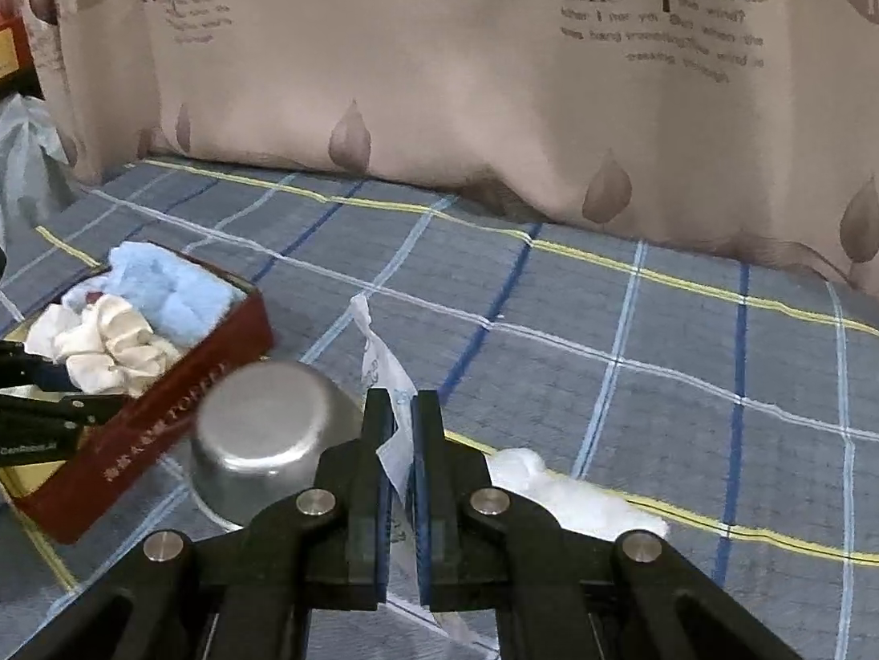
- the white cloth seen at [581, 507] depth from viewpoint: 20.1 centimetres
